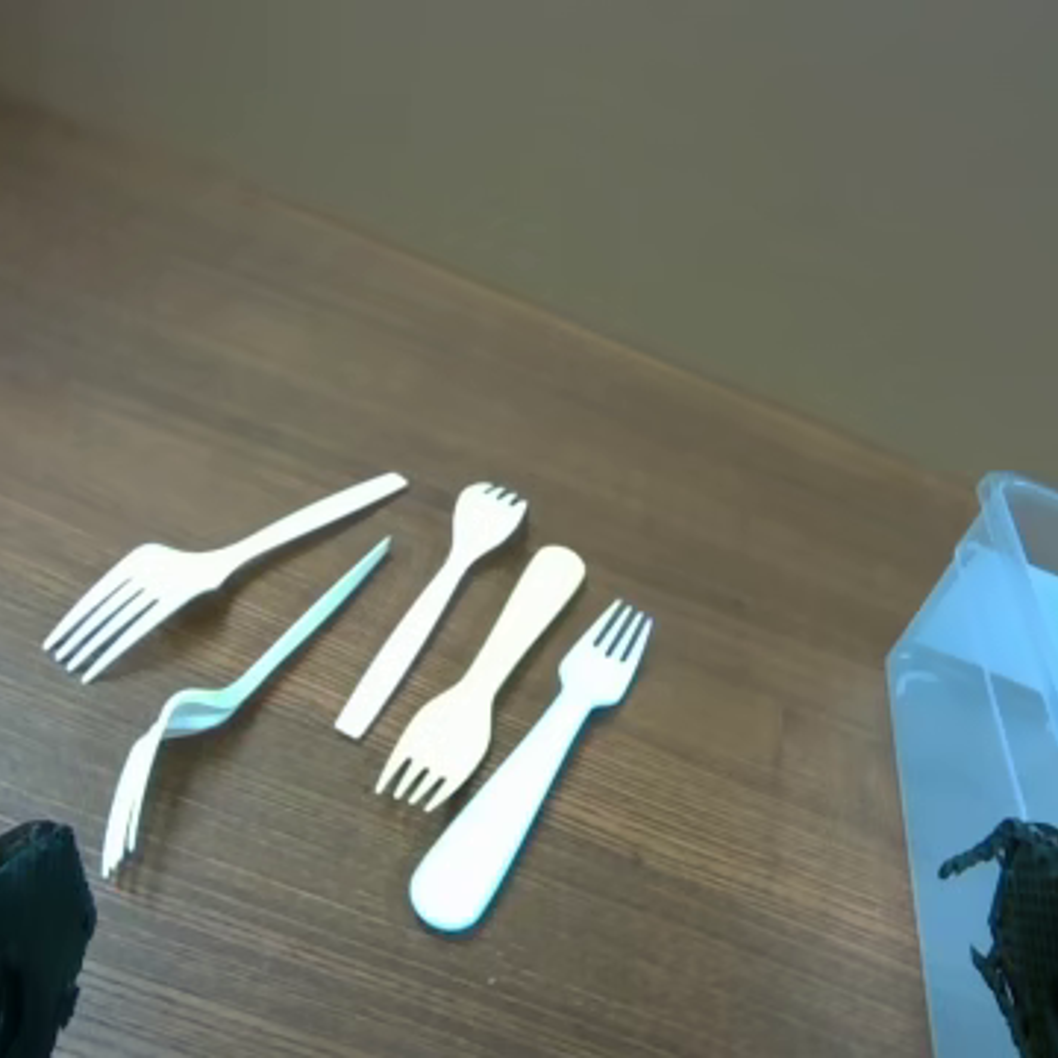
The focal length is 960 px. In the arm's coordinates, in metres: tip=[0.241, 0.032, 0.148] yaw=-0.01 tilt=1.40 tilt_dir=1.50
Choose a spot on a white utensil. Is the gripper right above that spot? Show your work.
White utensil: at (489, 515)
Spot straight below the gripper: below the picture
Offset right in the picture ≈ 0.028 m
Offset up in the picture ≈ 0.278 m
Picture right, in the arm's axes = (cos(yaw), sin(yaw)) = (cos(-0.01), sin(-0.01)) = (1.000, -0.010)
Picture up, in the arm's axes = (-sin(yaw), cos(yaw)) = (0.010, 1.000)
Move = offset right × picture right + offset up × picture up = 0.028 × (1.000, -0.010) + 0.278 × (0.010, 1.000) = (0.031, 0.278) m
New position = tip + move = (0.241, 0.032) + (0.031, 0.278) = (0.272, 0.310) m
Distance to move = √(0.031² + 0.278²) = 0.280 m
Lined up (within 0.02 m)? 0.280 ≥ 0.02, so no
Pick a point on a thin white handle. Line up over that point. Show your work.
Thin white handle: at (462, 871)
Spot straight below the gripper: below the picture
Offset right in the picture ≈ 0.031 m
Offset up in the picture ≈ 0.107 m
Picture right, in the arm's axes = (cos(yaw), sin(yaw)) = (cos(-0.01), sin(-0.01)) = (1.000, -0.010)
Picture up, in the arm's axes = (-sin(yaw), cos(yaw)) = (0.010, 1.000)
Move = offset right × picture right + offset up × picture up = 0.031 × (1.000, -0.010) + 0.107 × (0.010, 1.000) = (0.032, 0.107) m
New position = tip + move = (0.241, 0.032) + (0.032, 0.107) = (0.273, 0.139) m
Distance to move = √(0.032² + 0.107²) = 0.112 m
Lined up before moving (within 0.02 m)? 0.112 ≥ 0.02, so no
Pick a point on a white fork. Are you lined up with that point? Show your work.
White fork: at (163, 574)
Spot straight below the gripper: below the picture
Offset right in the picture ≈ -0.081 m
Offset up in the picture ≈ 0.188 m
Picture right, in the arm's axes = (cos(yaw), sin(yaw)) = (cos(-0.01), sin(-0.01)) = (1.000, -0.010)
Picture up, in the arm's axes = (-sin(yaw), cos(yaw)) = (0.010, 1.000)
Move = offset right × picture right + offset up × picture up = -0.081 × (1.000, -0.010) + 0.188 × (0.010, 1.000) = (-0.079, 0.189) m
New position = tip + move = (0.241, 0.032) + (-0.079, 0.189) = (0.162, 0.221) m
Distance to move = √((-0.079)² + 0.189²) = 0.205 m
Lined up (within 0.02 m)? 0.205 ≥ 0.02, so no
